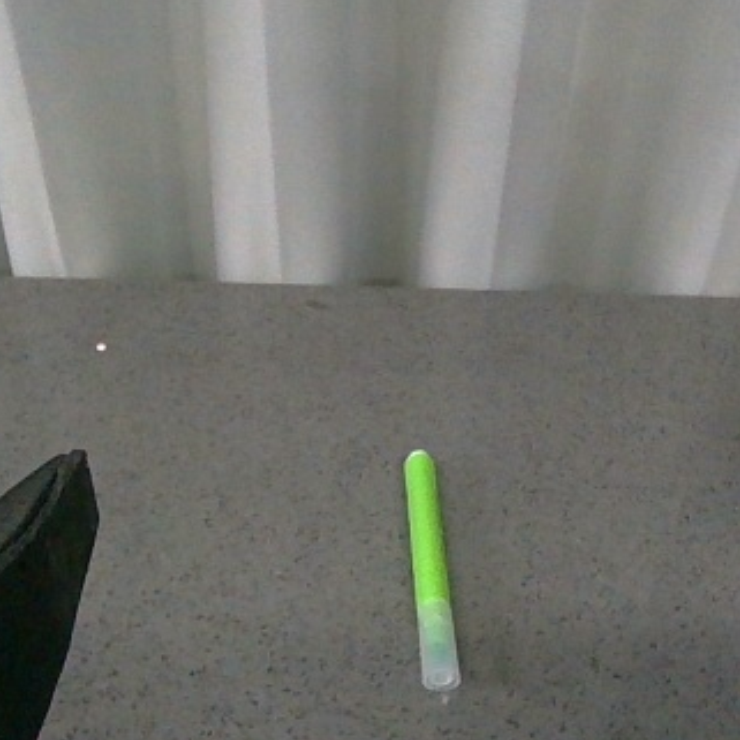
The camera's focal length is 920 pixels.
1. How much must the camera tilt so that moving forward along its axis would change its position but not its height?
~36 degrees.
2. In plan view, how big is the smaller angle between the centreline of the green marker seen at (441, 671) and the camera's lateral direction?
~88 degrees.
